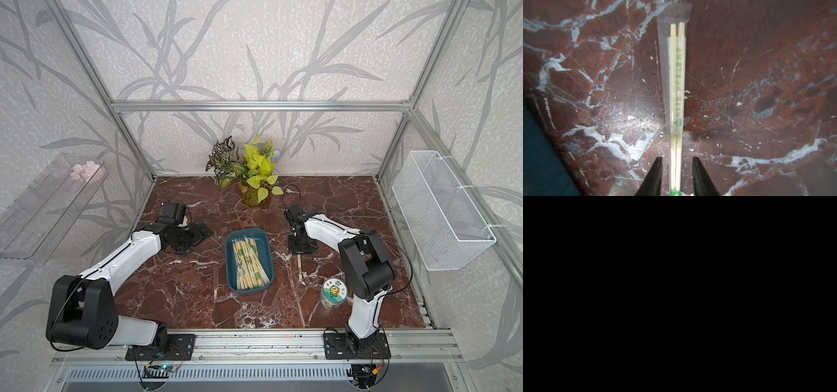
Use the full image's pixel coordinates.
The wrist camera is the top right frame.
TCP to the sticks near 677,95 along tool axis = 1.8 cm.
